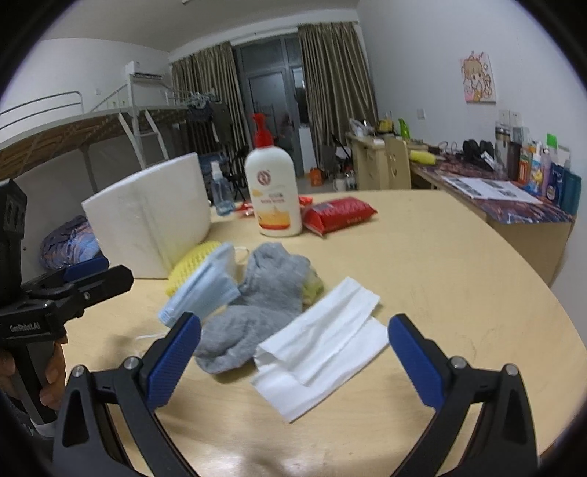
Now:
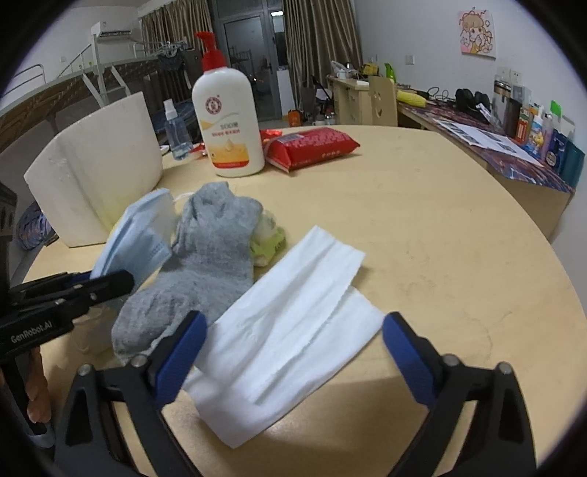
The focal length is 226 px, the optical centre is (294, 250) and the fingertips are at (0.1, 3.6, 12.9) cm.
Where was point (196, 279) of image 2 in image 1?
[261, 309]
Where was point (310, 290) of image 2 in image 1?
[344, 315]
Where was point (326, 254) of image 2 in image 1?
[355, 294]
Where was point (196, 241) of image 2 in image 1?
[260, 284]
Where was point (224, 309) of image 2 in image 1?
[286, 324]
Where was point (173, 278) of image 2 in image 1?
[243, 308]
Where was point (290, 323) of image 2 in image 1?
[331, 333]
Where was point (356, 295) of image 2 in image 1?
[373, 320]
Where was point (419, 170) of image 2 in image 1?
[425, 230]
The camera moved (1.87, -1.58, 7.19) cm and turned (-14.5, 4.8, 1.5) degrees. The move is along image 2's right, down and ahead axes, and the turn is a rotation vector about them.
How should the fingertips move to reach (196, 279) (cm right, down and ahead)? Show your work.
Match in image 1: (261, 309)
Lens distortion: too large to triangulate
Depth by eye ≈ 14.2 cm
Right of the camera ≈ -6.7 cm
Down from the camera ≈ 2.0 cm
From the fingertips = (right, down, depth) - fingertips = (-6.7, 2.0, 14.2) - (0.1, 3.6, 12.9) = (-6.8, -1.6, 1.3) cm
If I closed now, would that point be between the fingertips? no
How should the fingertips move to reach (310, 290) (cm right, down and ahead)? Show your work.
Match in image 1: (344, 315)
Lens distortion: too large to triangulate
Depth by eye ≈ 13.2 cm
Right of the camera = (x - centre x) * depth / focal length = (310 - 294) * 13.2 / 226 = 0.9 cm
Down from the camera = (y - centre y) * depth / focal length = (290 - 250) * 13.2 / 226 = 2.3 cm
From the fingertips = (right, down, depth) - fingertips = (0.9, 2.3, 13.2) - (0.1, 3.6, 12.9) = (0.8, -1.3, 0.3) cm
If I closed now, would that point be between the fingertips? maybe
